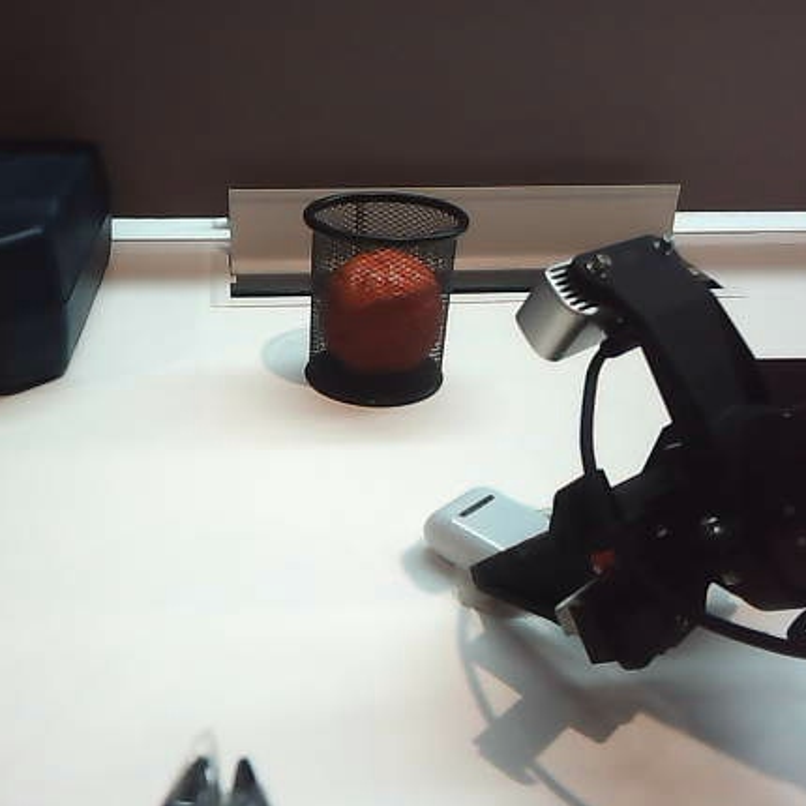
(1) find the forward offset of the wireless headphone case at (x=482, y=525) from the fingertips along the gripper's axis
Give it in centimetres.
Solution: 22.8 cm
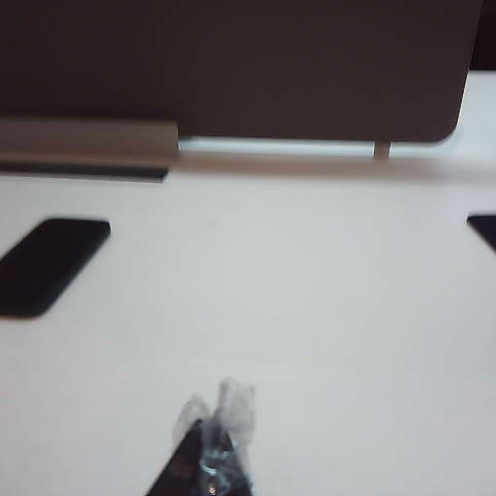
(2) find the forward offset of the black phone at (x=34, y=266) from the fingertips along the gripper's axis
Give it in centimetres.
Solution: 31.1 cm
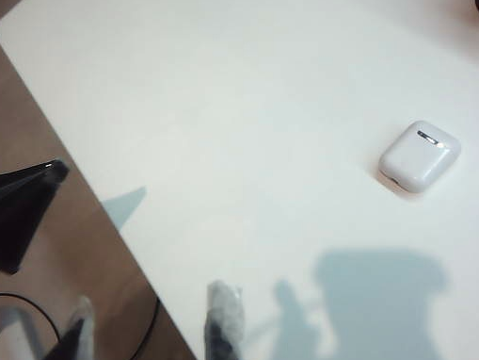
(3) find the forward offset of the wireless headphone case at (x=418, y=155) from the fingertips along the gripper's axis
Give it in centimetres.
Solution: 23.3 cm
